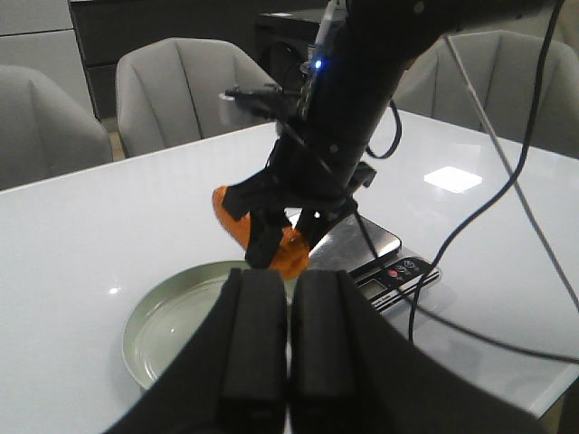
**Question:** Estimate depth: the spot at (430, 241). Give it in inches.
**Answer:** around 23.9 inches

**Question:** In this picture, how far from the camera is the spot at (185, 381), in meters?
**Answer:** around 0.070 meters

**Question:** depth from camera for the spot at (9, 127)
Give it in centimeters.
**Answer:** around 100.0 centimeters

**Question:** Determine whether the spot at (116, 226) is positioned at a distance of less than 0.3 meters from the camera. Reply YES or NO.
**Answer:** NO

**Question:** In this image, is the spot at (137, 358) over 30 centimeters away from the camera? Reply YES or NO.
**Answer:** YES

